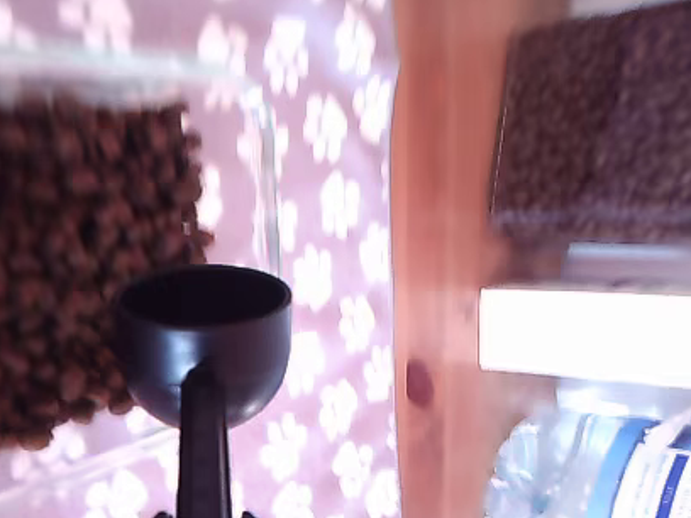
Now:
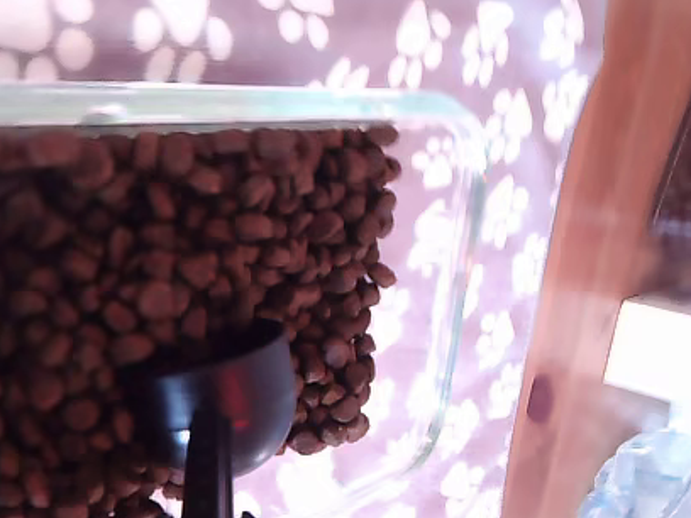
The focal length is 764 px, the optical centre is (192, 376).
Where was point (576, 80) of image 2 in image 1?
[380, 85]
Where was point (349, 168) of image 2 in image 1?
[151, 135]
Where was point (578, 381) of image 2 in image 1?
[453, 369]
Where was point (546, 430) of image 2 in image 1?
[431, 414]
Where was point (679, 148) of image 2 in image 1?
[500, 149]
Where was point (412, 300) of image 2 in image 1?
hidden
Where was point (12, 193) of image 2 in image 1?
out of view
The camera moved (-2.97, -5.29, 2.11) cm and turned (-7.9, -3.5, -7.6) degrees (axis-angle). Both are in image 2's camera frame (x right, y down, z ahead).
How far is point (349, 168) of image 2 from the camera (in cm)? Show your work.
Same point in image 1: (151, 135)
Lens distortion: small
Without the rotation = (151, 135) rotated by (7.9, 3.5, 7.6) degrees = (238, 13)
Disparity in y = 13 − 168 = -155 px
Pixels from centre = 13 − 376 = -363 px
Depth = (focal length × move down − pixels from centre × move ahead) ÷ disparity = (764 × (-5.29) − (-363) × 2.11) ÷ (-155) = (-4041.56 − (-765.93)) ÷ (-155) = -3275.63 ÷ (-155) = 21.1 cm
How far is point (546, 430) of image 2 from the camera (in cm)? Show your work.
Same point in image 1: (431, 414)
Lens distortion: small
Without the rotation = (431, 414) rotated by (7.9, 3.5, 7.6) degrees = (483, 344)
Disparity in y = 344 − 430 = -86 px
Pixels from centre = 344 − 376 = -32 px
Depth = (focal length × move down − pixels from centre × move ahead) ÷ disparity = (764 × (-5.29) − (-32) × 2.11) ÷ (-86) = (-4041.56 − (-67.52)) ÷ (-86) = -3974.04 ÷ (-86) = 46.2 cm
